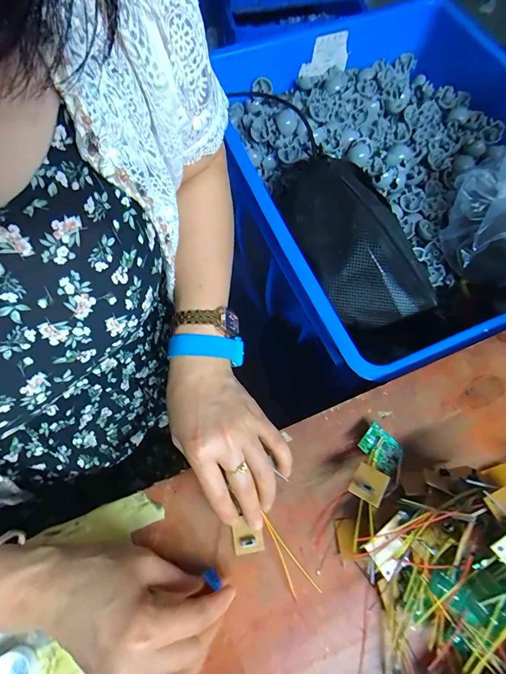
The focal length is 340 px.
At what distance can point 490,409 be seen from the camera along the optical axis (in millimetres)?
348

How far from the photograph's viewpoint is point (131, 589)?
0.221 meters

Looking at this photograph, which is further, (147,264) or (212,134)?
(212,134)

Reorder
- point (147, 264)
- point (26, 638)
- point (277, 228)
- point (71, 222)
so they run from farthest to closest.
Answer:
point (277, 228) > point (26, 638) > point (147, 264) > point (71, 222)

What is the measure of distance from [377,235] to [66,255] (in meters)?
0.364

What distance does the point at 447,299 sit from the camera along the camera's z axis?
53.7 centimetres

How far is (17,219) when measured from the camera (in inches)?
6.63

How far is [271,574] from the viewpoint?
0.286m

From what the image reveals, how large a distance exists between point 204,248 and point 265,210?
0.493ft

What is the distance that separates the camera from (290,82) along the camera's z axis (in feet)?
2.269

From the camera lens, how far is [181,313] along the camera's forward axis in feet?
1.028

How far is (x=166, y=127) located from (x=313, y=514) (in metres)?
0.334

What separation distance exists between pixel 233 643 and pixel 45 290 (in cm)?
29.9

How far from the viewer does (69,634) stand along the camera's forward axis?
0.211 m

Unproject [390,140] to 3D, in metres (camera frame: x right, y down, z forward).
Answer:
(0.252, -0.359, 0.619)

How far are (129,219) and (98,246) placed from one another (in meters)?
0.028

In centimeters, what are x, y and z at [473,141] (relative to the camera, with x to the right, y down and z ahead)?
(42.4, -37.6, 64.9)

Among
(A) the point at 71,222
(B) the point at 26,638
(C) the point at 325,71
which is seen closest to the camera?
(A) the point at 71,222

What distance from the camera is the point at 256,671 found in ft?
0.866

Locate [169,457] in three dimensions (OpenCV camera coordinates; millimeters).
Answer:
(-97, 139, 391)

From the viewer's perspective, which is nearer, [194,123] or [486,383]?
[194,123]

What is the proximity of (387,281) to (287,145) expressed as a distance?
30.2 cm
